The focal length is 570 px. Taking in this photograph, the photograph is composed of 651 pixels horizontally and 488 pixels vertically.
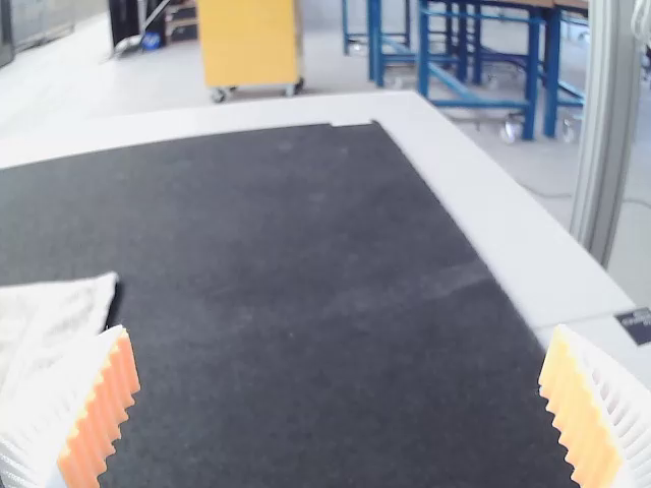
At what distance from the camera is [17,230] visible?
2.006ft

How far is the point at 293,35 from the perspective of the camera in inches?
130.49

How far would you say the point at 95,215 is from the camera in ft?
2.088

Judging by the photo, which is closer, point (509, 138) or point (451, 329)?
point (451, 329)

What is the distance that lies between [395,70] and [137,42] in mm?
3233

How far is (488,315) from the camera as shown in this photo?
442 mm

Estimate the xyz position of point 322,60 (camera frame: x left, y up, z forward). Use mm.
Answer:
(88, 1677, 4555)

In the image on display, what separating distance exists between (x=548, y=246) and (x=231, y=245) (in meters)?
0.326

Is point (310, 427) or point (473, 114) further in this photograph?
point (473, 114)

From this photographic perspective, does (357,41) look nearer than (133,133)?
No

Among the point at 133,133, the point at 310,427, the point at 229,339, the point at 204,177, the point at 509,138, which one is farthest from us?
the point at 509,138

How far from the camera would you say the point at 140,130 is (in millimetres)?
954

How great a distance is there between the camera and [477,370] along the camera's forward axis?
15.19 inches

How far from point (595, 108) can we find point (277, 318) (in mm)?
725

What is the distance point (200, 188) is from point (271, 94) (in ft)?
10.436

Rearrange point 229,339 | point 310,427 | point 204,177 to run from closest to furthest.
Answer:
point 310,427, point 229,339, point 204,177

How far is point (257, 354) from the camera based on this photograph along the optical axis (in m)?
0.411

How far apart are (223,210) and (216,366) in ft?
0.885

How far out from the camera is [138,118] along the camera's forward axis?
1037 millimetres

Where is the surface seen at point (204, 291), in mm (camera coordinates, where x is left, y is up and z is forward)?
(113, -31, 485)

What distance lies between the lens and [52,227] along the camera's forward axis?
61.1cm

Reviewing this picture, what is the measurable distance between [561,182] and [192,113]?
6.122ft

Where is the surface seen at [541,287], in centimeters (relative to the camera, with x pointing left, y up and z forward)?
(-18.9, -2.8, 47.9)
